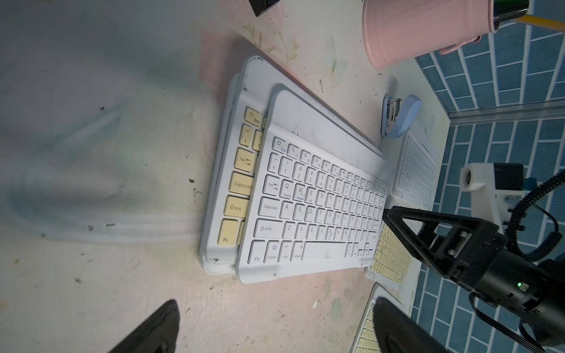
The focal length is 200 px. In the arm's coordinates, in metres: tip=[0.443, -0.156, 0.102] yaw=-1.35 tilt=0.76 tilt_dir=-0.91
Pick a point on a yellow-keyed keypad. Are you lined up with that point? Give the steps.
Yellow-keyed keypad: pixel (228, 229)
Going straight down, the gripper lands at: (218, 249)
Error right in the picture ≈ 0.008 m
Error up in the picture ≈ 0.013 m
Picture right, in the arm's axes = (cos(yaw), sin(yaw)) = (cos(-1.35), sin(-1.35)) = (0.219, -0.976)
Picture up, in the arm's axes = (-sin(yaw), cos(yaw)) = (0.976, 0.219)
Move = error right × picture right + error up × picture up = 0.008 × (0.219, -0.976) + 0.013 × (0.976, 0.219) = (0.014, -0.005) m
Goal = tip + move = (0.443, -0.156) + (0.014, -0.005) = (0.457, -0.161) m
Distance to move = √(0.014² + (-0.005)²) = 0.015 m
Lined up (within 0.02 m)? 0.015 < 0.02, so yes
